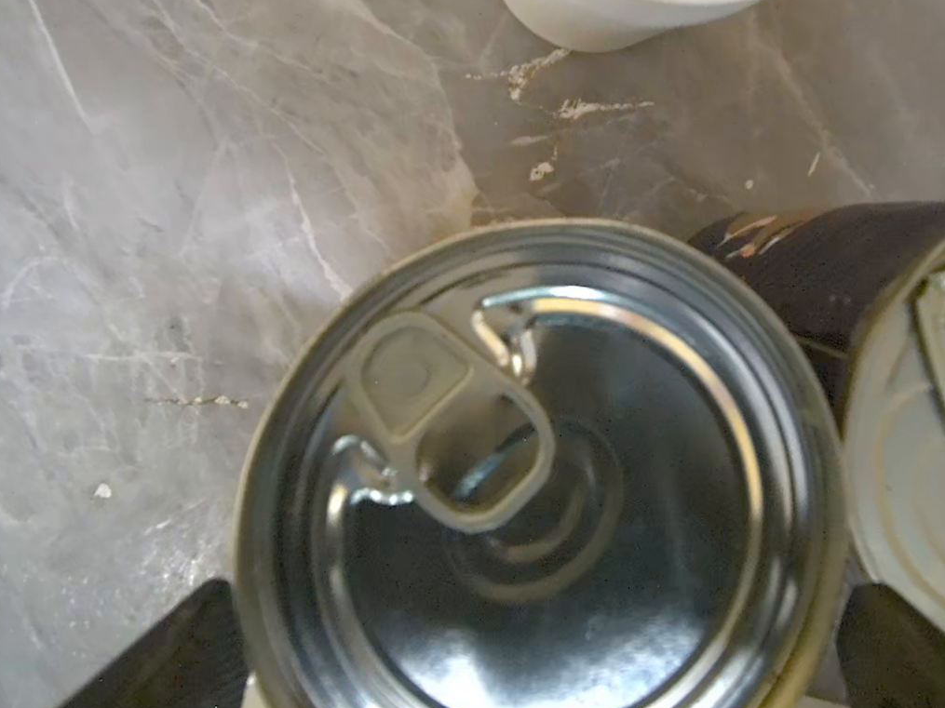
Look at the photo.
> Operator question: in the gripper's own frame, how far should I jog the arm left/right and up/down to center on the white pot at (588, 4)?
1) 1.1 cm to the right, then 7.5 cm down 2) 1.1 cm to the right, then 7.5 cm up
2
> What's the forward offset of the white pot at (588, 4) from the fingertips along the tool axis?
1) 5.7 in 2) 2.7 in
2
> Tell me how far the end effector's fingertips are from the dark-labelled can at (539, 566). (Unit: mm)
10 mm
